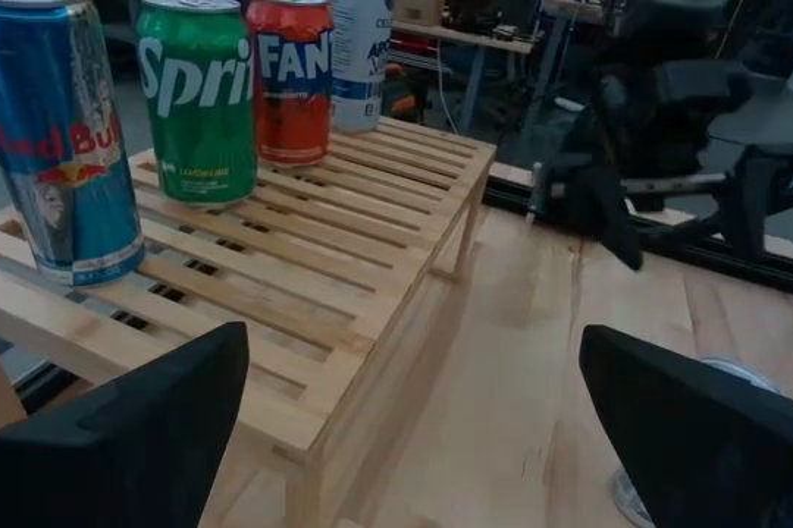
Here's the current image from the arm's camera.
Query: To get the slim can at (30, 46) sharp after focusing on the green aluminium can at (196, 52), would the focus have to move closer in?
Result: yes
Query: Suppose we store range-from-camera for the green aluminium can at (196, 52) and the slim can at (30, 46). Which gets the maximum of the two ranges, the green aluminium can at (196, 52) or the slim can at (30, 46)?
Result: the green aluminium can
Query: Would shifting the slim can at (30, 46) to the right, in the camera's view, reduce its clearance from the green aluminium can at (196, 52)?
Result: yes
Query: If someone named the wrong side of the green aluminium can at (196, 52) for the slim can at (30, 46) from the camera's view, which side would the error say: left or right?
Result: right
